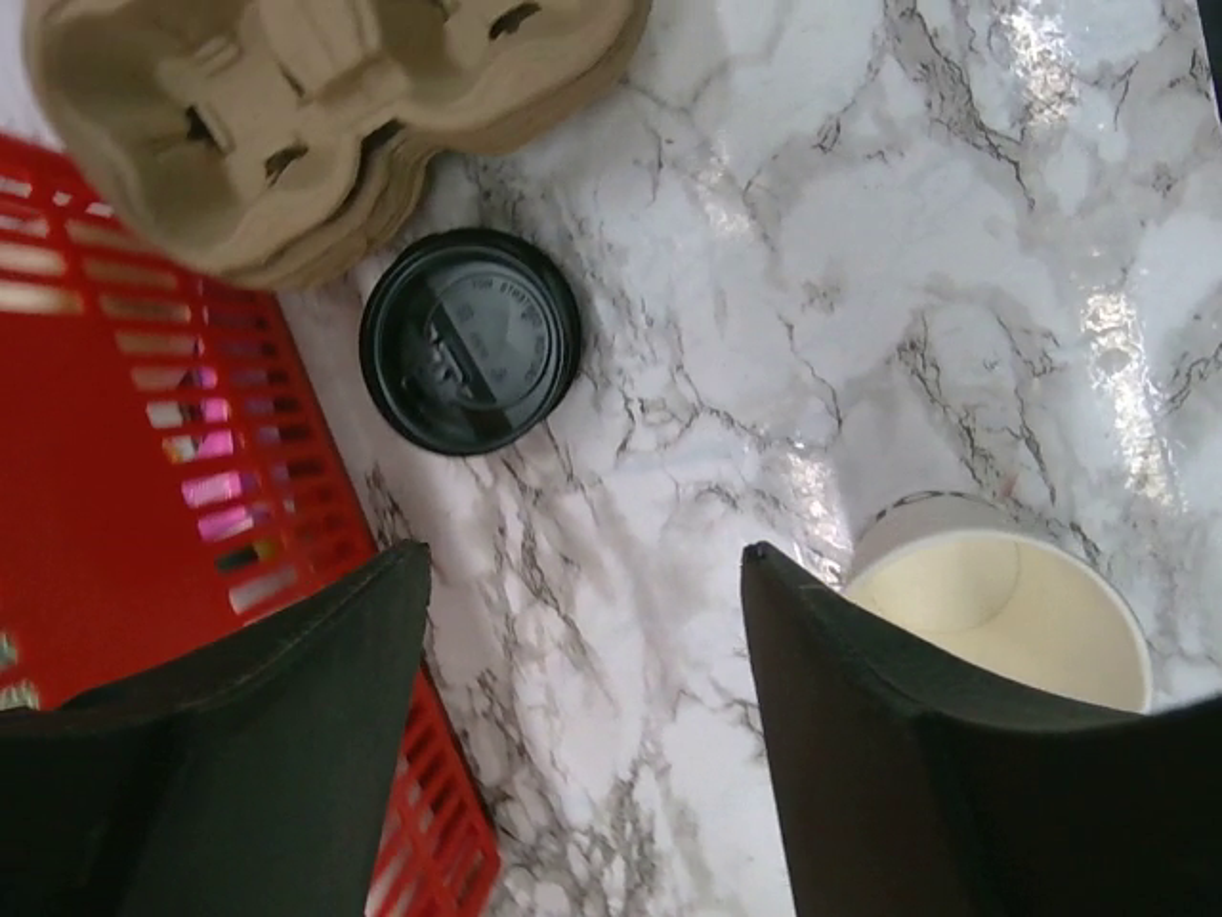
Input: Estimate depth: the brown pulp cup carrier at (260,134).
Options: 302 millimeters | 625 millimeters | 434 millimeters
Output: 302 millimeters
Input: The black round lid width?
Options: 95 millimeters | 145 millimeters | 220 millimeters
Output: 95 millimeters
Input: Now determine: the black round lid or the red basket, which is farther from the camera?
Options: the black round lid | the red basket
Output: the black round lid
